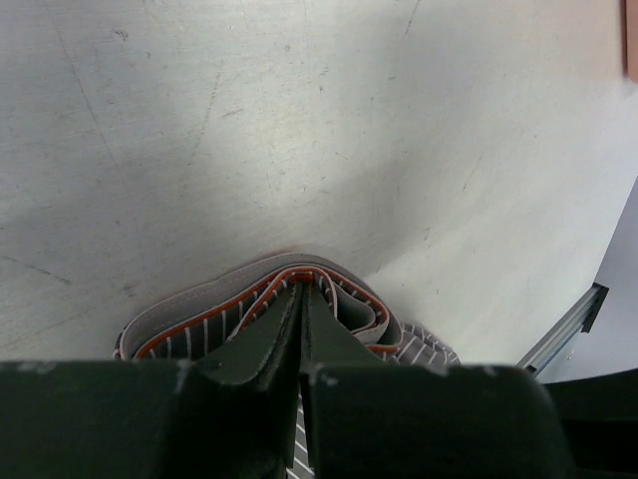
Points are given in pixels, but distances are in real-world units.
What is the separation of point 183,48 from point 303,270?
0.08 m

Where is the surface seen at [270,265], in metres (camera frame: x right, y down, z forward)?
(-0.017, 0.008, 0.144)

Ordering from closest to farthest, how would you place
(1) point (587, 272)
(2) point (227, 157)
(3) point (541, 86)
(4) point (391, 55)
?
(2) point (227, 157)
(4) point (391, 55)
(3) point (541, 86)
(1) point (587, 272)

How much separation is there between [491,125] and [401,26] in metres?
0.09

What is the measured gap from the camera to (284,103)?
0.400 feet

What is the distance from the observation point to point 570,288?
48.7cm

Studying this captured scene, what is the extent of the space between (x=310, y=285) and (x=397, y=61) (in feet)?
0.29

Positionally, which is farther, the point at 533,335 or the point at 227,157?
the point at 533,335

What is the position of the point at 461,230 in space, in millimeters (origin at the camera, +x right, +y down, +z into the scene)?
(85, -8, 231)

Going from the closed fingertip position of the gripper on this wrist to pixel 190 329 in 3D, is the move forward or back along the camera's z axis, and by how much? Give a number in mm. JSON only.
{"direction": "back", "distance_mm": 24}

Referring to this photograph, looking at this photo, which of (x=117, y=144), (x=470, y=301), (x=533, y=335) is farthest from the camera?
(x=533, y=335)

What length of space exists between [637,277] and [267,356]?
0.70 metres

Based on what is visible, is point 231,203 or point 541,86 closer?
point 231,203

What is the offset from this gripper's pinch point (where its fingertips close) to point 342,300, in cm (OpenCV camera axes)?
(1.5, 0.5, 0.1)

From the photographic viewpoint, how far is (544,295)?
1.373ft

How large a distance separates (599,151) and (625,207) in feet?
0.89

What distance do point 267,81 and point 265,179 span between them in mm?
30

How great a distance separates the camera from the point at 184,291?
0.412 feet

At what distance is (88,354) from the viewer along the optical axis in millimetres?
113

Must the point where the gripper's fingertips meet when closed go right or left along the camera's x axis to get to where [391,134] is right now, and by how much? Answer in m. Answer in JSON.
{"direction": "right", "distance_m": 0.035}

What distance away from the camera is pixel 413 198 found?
0.19 m

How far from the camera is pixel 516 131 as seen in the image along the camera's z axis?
0.23 m

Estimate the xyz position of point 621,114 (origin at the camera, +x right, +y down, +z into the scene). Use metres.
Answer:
(0.263, -0.112, 0.335)

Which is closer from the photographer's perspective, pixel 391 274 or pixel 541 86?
pixel 391 274

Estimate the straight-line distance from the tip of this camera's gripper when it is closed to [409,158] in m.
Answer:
0.07

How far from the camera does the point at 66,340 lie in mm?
108

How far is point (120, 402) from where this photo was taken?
0.03 m
